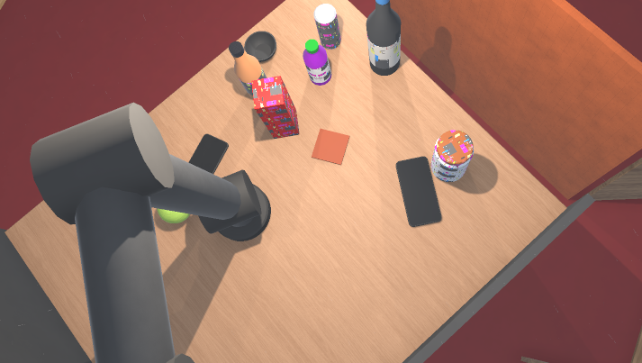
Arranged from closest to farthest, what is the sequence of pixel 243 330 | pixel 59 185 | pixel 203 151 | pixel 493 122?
pixel 59 185, pixel 243 330, pixel 203 151, pixel 493 122

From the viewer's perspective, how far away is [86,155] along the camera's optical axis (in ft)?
1.918

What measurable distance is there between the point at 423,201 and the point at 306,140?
32.0 cm

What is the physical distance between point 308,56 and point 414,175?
1.212 ft

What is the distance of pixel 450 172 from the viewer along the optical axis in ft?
3.893

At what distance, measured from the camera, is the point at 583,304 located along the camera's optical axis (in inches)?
68.86

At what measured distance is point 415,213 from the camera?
49.55 inches

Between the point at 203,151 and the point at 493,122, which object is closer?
the point at 203,151

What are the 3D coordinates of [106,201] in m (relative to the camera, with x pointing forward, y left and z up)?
(0.593, 0.229, -0.021)

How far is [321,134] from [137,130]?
766 mm

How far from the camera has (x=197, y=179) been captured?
0.850m

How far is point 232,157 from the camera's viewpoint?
1358mm

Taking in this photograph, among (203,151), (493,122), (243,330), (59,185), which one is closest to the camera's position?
(59,185)

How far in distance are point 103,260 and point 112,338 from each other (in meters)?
0.081

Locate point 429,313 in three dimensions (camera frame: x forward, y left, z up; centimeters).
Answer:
(120.9, -24.0, -29.1)

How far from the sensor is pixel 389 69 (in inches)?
52.36

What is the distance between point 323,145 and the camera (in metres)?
1.331

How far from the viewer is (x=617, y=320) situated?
172.4 cm

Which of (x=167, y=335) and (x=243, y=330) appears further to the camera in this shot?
(x=243, y=330)

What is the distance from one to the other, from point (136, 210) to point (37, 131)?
5.917 ft

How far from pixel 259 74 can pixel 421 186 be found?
0.458 m

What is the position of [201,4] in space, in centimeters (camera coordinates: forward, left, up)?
(220.3, 48.0, 71.3)
